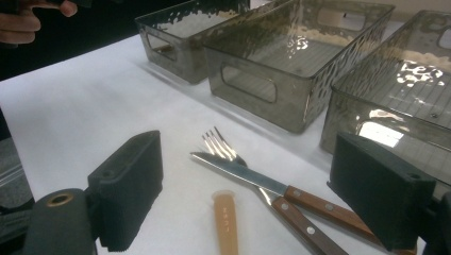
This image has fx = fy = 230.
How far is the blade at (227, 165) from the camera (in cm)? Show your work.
True size ≈ 10.1 cm
Edge pixels: (196, 152), (284, 191)
Apparent size = √((284 − 196)² + (191 − 152)²) = 96 px
Distance = focal length × true size / apparent size = 230 × 10.1 / 96 = 24.2 cm
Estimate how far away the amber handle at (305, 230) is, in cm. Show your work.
True size ≈ 1.3 cm
Edge pixels: (301, 236), (312, 224)
Apparent size = √((312 − 301)² + (236 − 224)²) = 16 px
Distance = focal length × true size / apparent size = 230 × 1.3 / 16 = 18.7 cm
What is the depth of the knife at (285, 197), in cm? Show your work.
True size ≈ 2.6 cm
Edge pixels: (279, 213), (290, 186)
Apparent size = √((290 − 279)² + (213 − 186)²) = 29 px
Distance = focal length × true size / apparent size = 230 × 2.6 / 29 = 20.6 cm
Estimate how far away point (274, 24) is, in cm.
40.0
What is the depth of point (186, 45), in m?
0.32
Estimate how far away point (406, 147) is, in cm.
18.1
